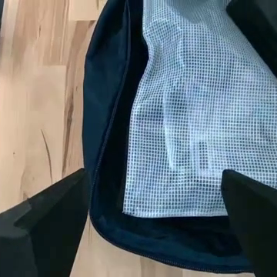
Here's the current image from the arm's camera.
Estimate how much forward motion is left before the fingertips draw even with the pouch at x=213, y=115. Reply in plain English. In the gripper's forward direction, the gap from the tips to the pouch at x=213, y=115 measures 13.7 cm.
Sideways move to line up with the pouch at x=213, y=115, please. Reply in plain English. In the left-right direction, the pouch at x=213, y=115 is displaced from the claw by 6.4 cm to the right.
